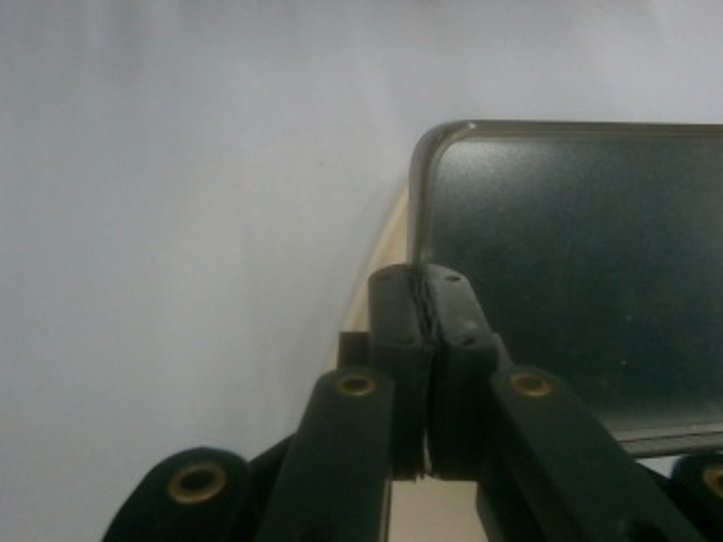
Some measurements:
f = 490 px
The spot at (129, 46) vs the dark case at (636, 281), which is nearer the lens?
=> The dark case at (636, 281)
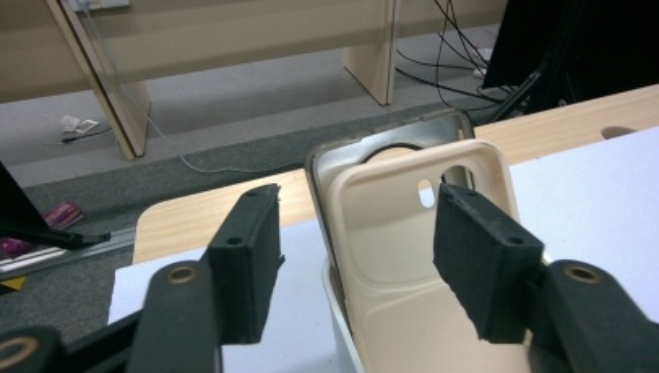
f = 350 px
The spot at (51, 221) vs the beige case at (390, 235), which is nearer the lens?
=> The beige case at (390, 235)
